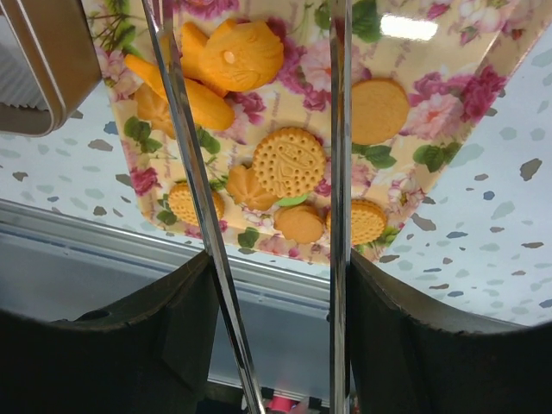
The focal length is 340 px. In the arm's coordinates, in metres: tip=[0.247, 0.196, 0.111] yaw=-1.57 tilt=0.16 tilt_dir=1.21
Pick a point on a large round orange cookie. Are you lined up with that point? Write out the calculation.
Large round orange cookie: pixel (290, 157)
Going straight down, the gripper lands at: (302, 134)
Offset right in the picture ≈ -0.007 m
Offset up in the picture ≈ -0.014 m
Picture right, in the arm's axes = (cos(yaw), sin(yaw)) = (cos(-1.57), sin(-1.57)) = (0.001, -1.000)
Picture up, in the arm's axes = (-sin(yaw), cos(yaw)) = (1.000, 0.001)
Move = offset right × picture right + offset up × picture up = -0.007 × (0.001, -1.000) + (-0.014) × (1.000, 0.001) = (-0.014, 0.007) m
Goal = tip + move = (0.247, 0.196) + (-0.014, 0.007) = (0.233, 0.203) m
Distance to move = √((-0.014)² + 0.007²) = 0.016 m
Lined up (within 0.02 m)? 0.016 < 0.02, so yes
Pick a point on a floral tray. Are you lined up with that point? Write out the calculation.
Floral tray: pixel (451, 51)
Going straight down, the gripper lands at: (302, 134)
Offset right in the picture ≈ 0.073 m
Offset up in the picture ≈ 0.053 m
Picture right, in the arm's axes = (cos(yaw), sin(yaw)) = (cos(-1.57), sin(-1.57)) = (0.001, -1.000)
Picture up, in the arm's axes = (-sin(yaw), cos(yaw)) = (1.000, 0.001)
Move = offset right × picture right + offset up × picture up = 0.073 × (0.001, -1.000) + 0.053 × (1.000, 0.001) = (0.053, -0.073) m
Goal = tip + move = (0.247, 0.196) + (0.053, -0.073) = (0.300, 0.123) m
Distance to move = √(0.053² + (-0.073)²) = 0.090 m
Lined up (within 0.02 m)? 0.090 ≥ 0.02, so no
